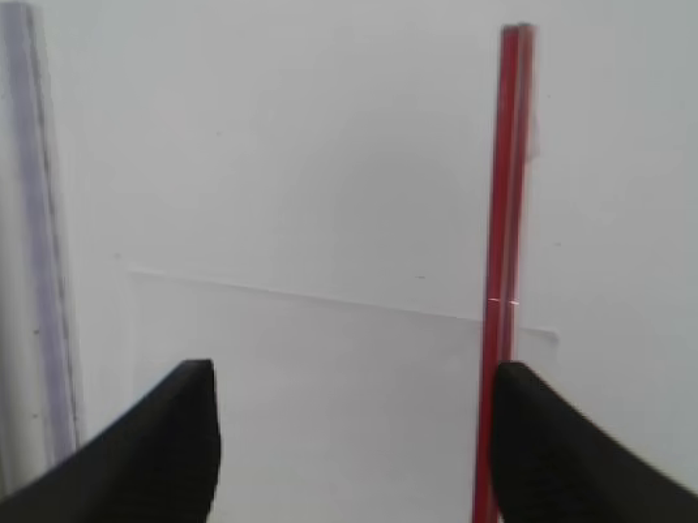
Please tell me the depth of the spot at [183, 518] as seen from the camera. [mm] around 102 millimetres
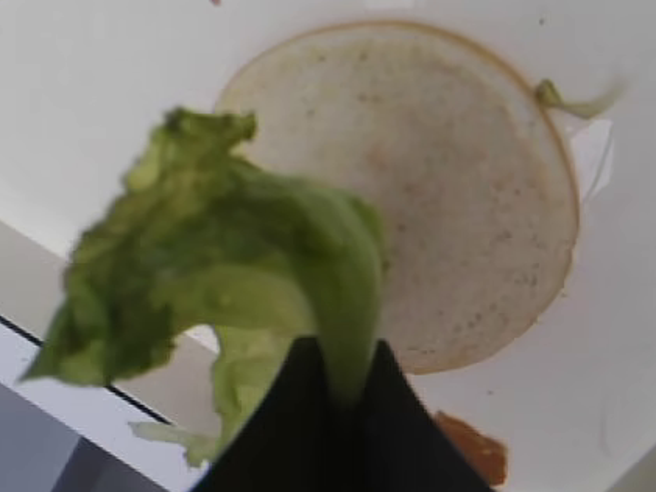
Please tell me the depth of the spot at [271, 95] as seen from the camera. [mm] around 183 millimetres
